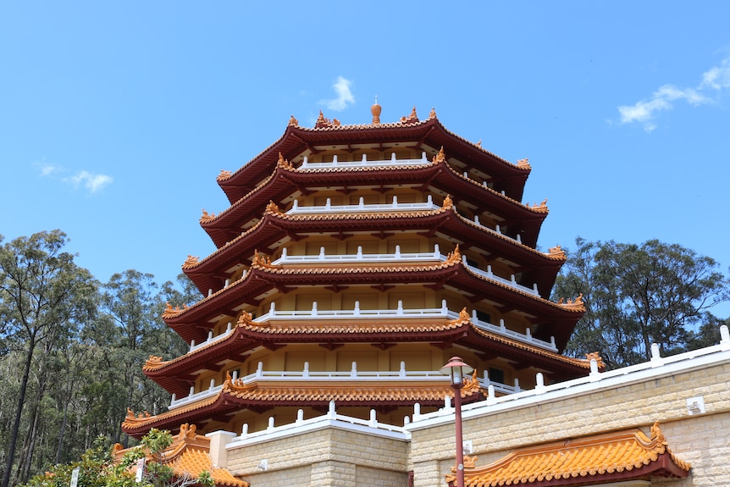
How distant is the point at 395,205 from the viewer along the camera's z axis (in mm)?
30516

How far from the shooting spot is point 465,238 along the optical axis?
100ft

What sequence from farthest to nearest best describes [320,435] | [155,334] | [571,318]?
[155,334] > [571,318] > [320,435]

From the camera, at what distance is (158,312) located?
66.0 m

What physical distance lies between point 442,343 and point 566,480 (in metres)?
11.2

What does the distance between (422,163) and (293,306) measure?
913cm

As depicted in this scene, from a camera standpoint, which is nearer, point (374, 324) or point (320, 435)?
point (320, 435)

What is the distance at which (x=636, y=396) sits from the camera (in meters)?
15.5

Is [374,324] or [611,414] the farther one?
[374,324]

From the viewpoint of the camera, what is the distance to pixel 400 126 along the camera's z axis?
1265 inches

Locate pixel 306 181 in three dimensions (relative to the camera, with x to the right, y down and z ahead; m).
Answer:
(-2.75, -2.93, 31.56)

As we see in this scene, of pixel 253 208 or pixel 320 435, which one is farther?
pixel 253 208

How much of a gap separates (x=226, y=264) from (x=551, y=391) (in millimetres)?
20696

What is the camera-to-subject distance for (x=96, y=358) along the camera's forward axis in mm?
56500

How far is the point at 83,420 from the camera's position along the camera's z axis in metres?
50.9

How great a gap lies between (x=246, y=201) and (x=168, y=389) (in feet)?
34.3

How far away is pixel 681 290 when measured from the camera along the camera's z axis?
185 feet

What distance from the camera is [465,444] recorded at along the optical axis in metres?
18.5

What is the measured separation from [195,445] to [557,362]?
15.1m

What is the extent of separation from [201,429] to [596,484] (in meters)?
18.2

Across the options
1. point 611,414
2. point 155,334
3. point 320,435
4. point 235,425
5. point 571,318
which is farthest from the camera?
point 155,334

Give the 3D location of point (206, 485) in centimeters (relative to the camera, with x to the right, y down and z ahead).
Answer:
(-435, 664, 1828)

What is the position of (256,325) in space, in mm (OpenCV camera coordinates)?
(-4308, 3252, 26406)
